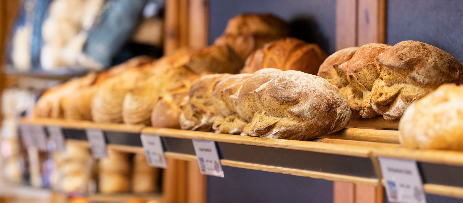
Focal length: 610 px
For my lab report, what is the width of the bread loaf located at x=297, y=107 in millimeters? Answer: 120 millimetres.
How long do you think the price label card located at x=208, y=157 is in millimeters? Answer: 81 millimetres.
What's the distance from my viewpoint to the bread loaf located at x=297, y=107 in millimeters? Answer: 1040 millimetres.
